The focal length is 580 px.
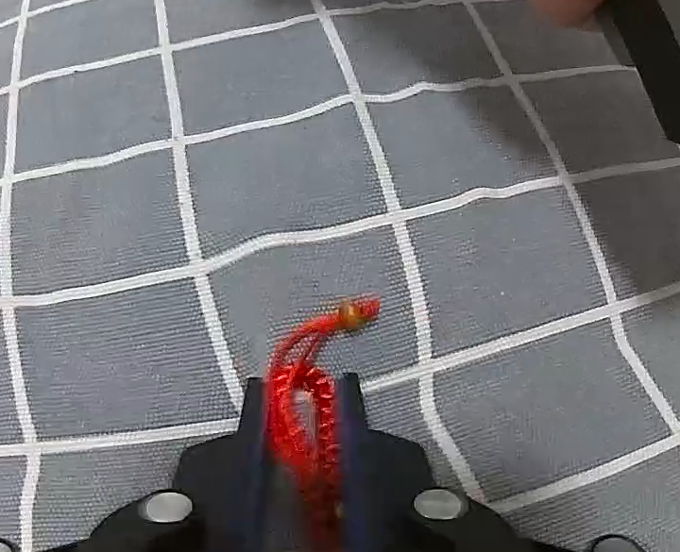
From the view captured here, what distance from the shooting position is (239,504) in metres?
0.081

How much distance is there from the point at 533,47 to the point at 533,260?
0.077 meters

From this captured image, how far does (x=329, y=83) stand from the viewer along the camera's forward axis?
0.155 m

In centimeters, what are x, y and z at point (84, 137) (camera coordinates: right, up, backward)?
(-7.0, 3.8, -14.7)

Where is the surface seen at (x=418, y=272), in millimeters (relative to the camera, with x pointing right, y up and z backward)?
(18, 1, -131)

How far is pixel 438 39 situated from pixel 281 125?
0.192 feet

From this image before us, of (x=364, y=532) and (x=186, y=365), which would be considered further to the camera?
(x=186, y=365)

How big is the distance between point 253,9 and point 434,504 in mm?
154

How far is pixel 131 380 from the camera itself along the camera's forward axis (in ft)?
0.386

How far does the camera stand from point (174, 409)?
0.376 feet

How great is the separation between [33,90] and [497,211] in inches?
5.49

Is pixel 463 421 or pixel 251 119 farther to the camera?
pixel 251 119

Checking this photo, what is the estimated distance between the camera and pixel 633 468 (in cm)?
11.0

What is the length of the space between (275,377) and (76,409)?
4.4 cm

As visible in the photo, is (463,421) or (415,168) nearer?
(463,421)

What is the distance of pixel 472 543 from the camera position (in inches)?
2.78

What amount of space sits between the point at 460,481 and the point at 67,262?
0.102m

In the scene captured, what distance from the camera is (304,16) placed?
0.551ft

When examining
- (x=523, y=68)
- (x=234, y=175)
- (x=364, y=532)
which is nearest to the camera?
(x=364, y=532)

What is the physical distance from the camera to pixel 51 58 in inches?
6.31

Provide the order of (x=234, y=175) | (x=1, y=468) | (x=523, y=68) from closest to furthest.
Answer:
(x=1, y=468)
(x=234, y=175)
(x=523, y=68)

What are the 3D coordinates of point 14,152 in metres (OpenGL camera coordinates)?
(-0.092, 0.035, -0.144)

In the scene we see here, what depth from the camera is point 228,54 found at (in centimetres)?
16.0
